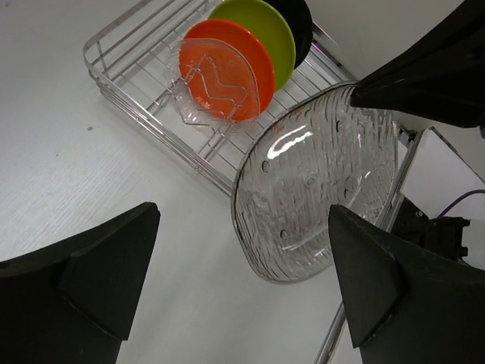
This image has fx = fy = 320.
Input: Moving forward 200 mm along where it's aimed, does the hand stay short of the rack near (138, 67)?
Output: Yes
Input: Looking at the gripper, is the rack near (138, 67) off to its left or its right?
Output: left
